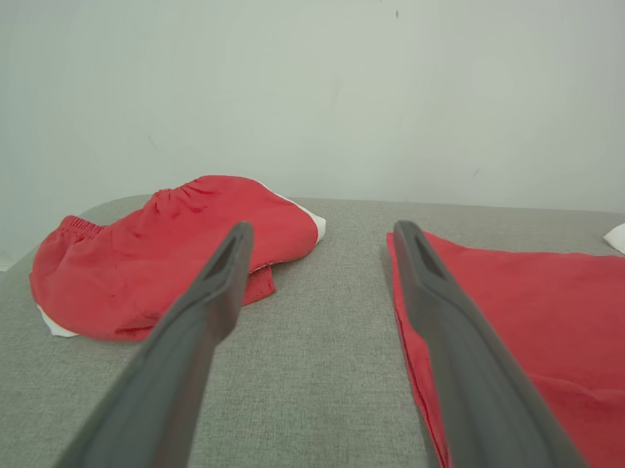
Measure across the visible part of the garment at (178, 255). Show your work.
Actual size ≈ 24.5 cm
Edges: (35, 298), (316, 215)
Apparent size = √((316 - 35)² + (298 - 215)²) = 293 px
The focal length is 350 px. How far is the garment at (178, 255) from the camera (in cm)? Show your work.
Distance = focal length · actual size / apparent size = 350 · 24.5 / 293 = 29.3 cm
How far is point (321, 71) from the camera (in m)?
0.57
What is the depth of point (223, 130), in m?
0.61
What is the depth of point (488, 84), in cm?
57.7
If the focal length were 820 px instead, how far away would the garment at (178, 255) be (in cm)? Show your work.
Distance = focal length · actual size / apparent size = 820 · 24.5 / 293 = 68.6 cm
